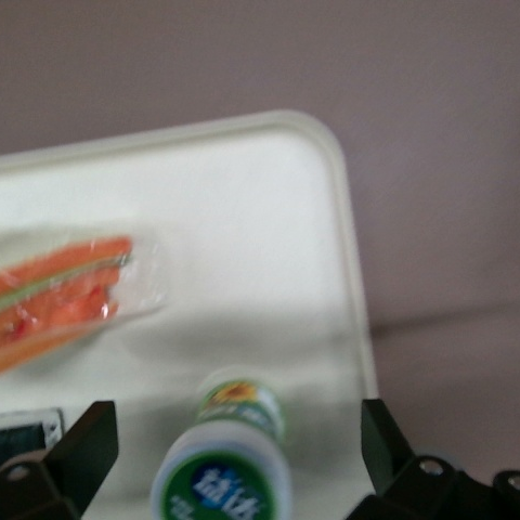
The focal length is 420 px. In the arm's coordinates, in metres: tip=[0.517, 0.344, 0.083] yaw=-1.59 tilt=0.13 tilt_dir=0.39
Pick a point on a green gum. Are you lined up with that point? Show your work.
Green gum: pixel (226, 460)
Going straight down, the gripper lands at: (261, 351)
Gap right in the image: about -0.007 m
Gap up in the image: about -0.021 m
Image right, in the arm's axes = (cos(yaw), sin(yaw)) = (cos(-1.59), sin(-1.59)) = (-0.019, -1.000)
Image up, in the arm's axes = (-sin(yaw), cos(yaw)) = (1.000, -0.019)
Move = gap right * image right + gap up * image up = -0.007 * (-0.019, -1.000) + (-0.021) * (1.000, -0.019) = (-0.021, 0.007) m
Target = tip + move = (0.517, 0.344) + (-0.021, 0.007) = (0.496, 0.351) m
Distance to move = sqrt((-0.021)^2 + 0.007^2) = 0.022 m
Lined up (within 0.02 m)? 0.022 >= 0.02, so no
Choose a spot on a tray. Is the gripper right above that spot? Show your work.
Tray: pixel (275, 228)
Going straight down, the gripper lands at: (261, 351)
Gap right in the image: about 0.010 m
Gap up in the image: about 0.071 m
Image right, in the arm's axes = (cos(yaw), sin(yaw)) = (cos(-1.59), sin(-1.59)) = (-0.019, -1.000)
Image up, in the arm's axes = (-sin(yaw), cos(yaw)) = (1.000, -0.019)
Move = gap right * image right + gap up * image up = 0.010 * (-0.019, -1.000) + 0.071 * (1.000, -0.019) = (0.071, -0.011) m
Target = tip + move = (0.517, 0.344) + (0.071, -0.011) = (0.588, 0.333) m
Distance to move = sqrt(0.071^2 + (-0.011)^2) = 0.072 m
Lined up (within 0.02 m)? 0.072 >= 0.02, so no
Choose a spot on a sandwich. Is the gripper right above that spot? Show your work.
Sandwich: pixel (21, 303)
Going straight down, the gripper lands at: (261, 351)
Gap right in the image: about -0.099 m
Gap up in the image: about 0.036 m
Image right, in the arm's axes = (cos(yaw), sin(yaw)) = (cos(-1.59), sin(-1.59)) = (-0.019, -1.000)
Image up, in the arm's axes = (-sin(yaw), cos(yaw)) = (1.000, -0.019)
Move = gap right * image right + gap up * image up = -0.099 * (-0.019, -1.000) + 0.036 * (1.000, -0.019) = (0.038, 0.098) m
Target = tip + move = (0.517, 0.344) + (0.038, 0.098) = (0.555, 0.442) m
Distance to move = sqrt(0.038^2 + 0.098^2) = 0.105 m
Lined up (within 0.02 m)? 0.105 >= 0.02, so no
